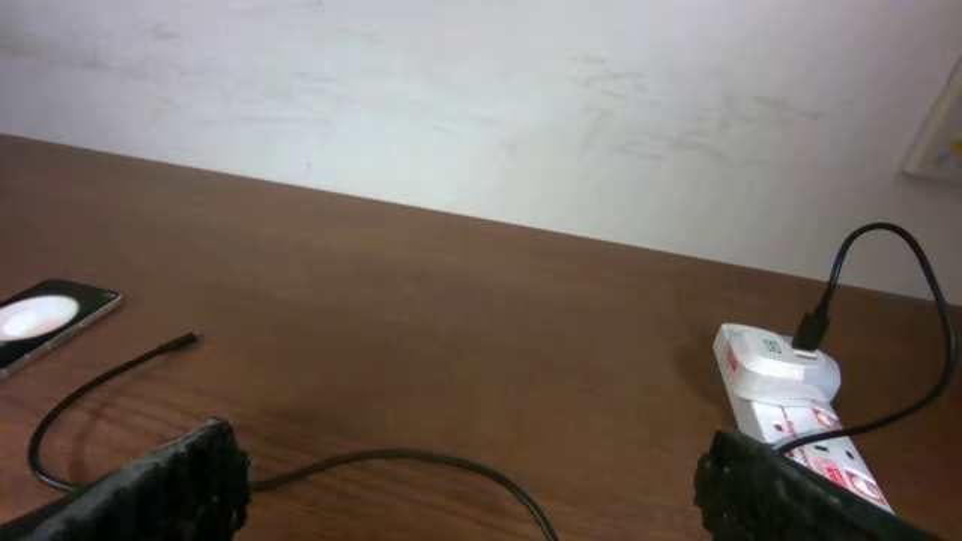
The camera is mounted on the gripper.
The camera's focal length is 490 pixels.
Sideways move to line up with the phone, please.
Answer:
33 centimetres to the left.
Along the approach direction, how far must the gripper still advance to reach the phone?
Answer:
25 centimetres.
